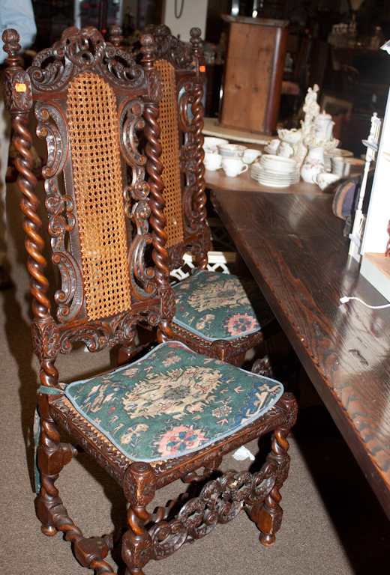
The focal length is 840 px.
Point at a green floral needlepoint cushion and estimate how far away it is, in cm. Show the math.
Location: (172, 403)
Edges: (77, 409), (281, 392)
Apparent size = sqrt((281 - 77)^2 + (409 - 392)^2) = 205 px
True size: about 48.6 cm
Distance = focal length * true size / apparent size = 840 * 48.6 / 205 = 199.1 cm
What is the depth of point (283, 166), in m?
2.941
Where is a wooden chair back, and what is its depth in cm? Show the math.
Location: (91, 192)
Edges: (82, 30), (103, 344)
Apparent size = sqrt((103 - 82)^2 + (344 - 30)^2) = 315 px
True size: about 77.8 cm
Distance = focal length * true size / apparent size = 840 * 77.8 / 315 = 207.5 cm
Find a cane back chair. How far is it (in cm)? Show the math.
Location: (200, 294)
Edges: (164, 28), (224, 360)
Apparent size = sqrt((224 - 164)^2 + (360 - 28)^2) = 337 px
True size: about 101.7 cm
Distance = focal length * true size / apparent size = 840 * 101.7 / 337 = 253.5 cm
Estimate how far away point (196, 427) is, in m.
1.910
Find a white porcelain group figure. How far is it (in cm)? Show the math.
Location: (309, 139)
Edges: (304, 180), (316, 84)
Apparent size = sqrt((316 - 304)^2 + (180 - 84)^2) = 97 px
True size: about 36.2 cm
Distance = focal length * true size / apparent size = 840 * 36.2 / 97 = 313.5 cm
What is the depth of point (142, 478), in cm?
179.4
